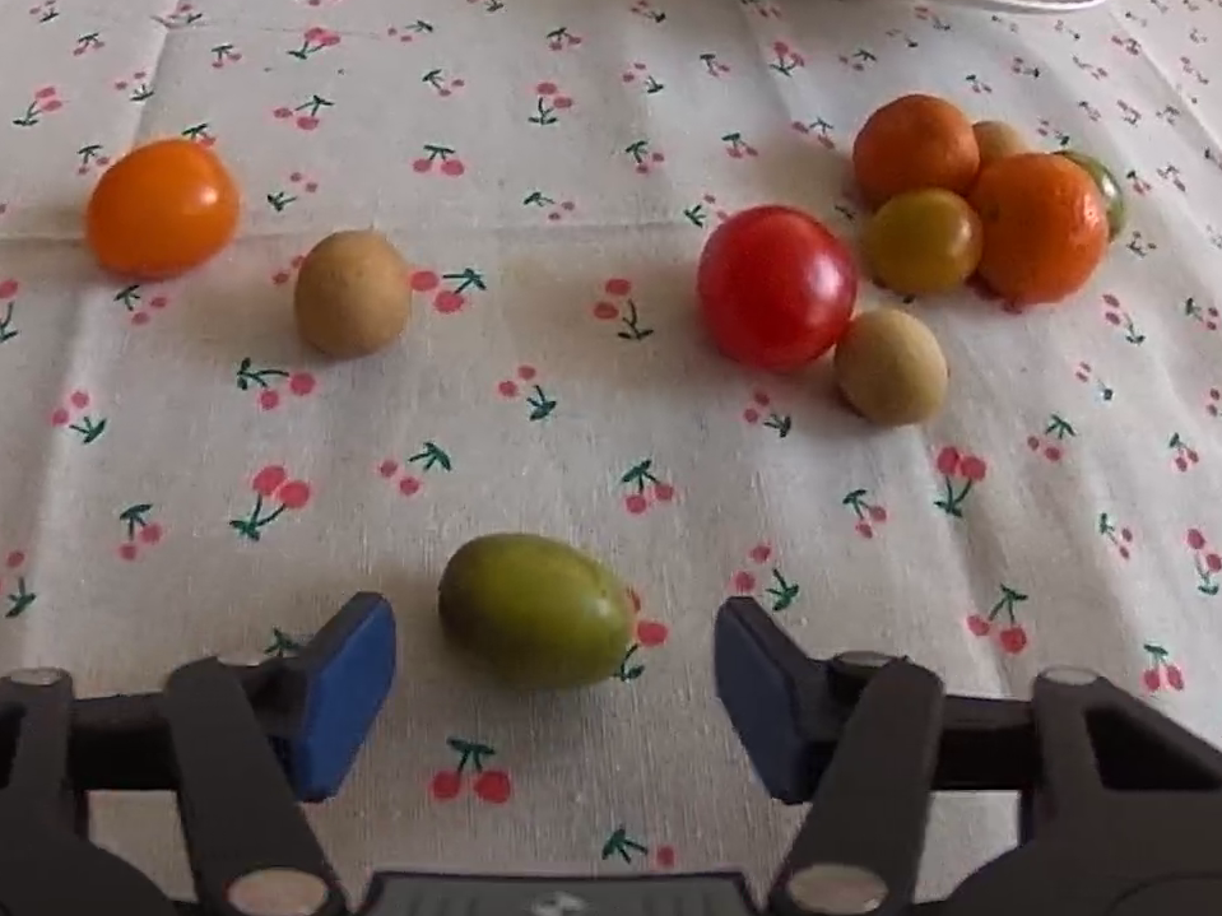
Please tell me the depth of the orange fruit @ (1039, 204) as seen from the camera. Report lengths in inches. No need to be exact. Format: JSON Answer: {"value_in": 9}
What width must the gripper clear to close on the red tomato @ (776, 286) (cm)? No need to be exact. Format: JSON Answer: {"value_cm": 4}
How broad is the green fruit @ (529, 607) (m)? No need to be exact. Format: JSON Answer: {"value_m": 0.03}
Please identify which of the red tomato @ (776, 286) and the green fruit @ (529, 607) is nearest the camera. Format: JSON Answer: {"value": "green fruit"}
